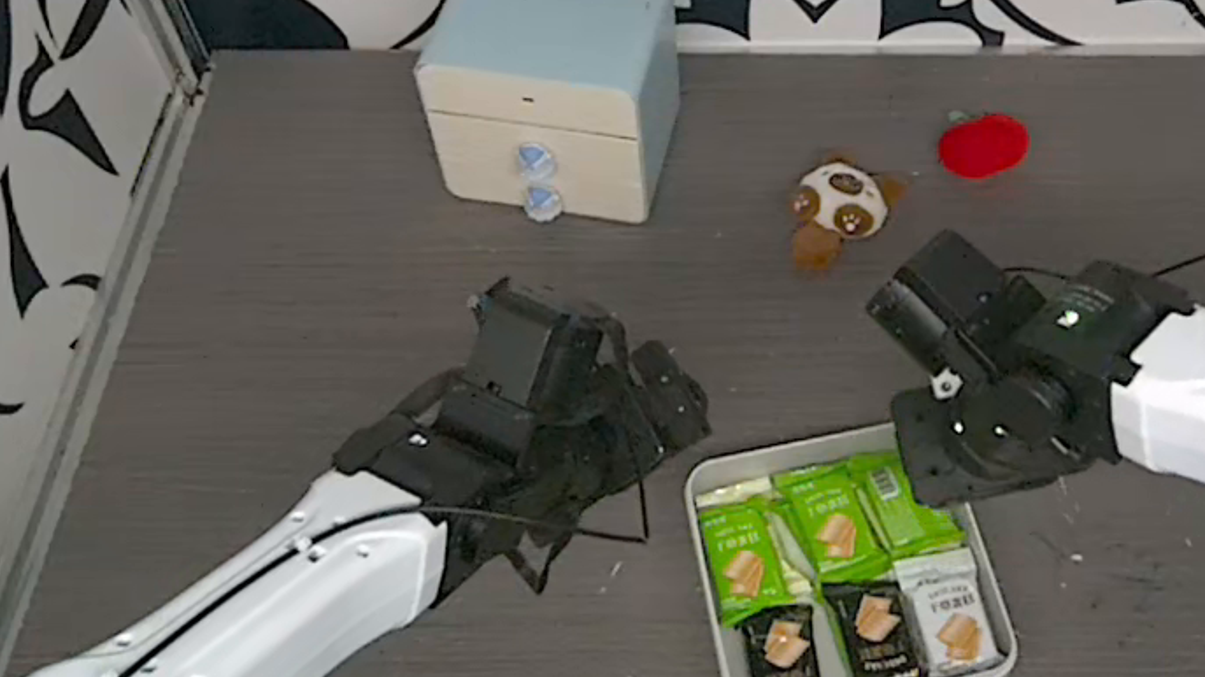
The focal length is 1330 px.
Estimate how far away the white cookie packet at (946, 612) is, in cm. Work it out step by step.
Actual size ≈ 8.2 cm
Edge pixels: (931, 549), (961, 675)
Size in pixels = √((961 - 931)² + (675 - 549)²) = 130 px
Depth = focal length · actual size / size in pixels = 1330 · 8.2 / 130 = 83.9 cm
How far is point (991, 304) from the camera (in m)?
0.66
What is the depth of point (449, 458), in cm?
63.6
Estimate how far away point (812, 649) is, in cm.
85.3
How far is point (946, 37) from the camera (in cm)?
125.2
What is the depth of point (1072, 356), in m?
0.59
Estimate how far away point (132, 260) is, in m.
1.14
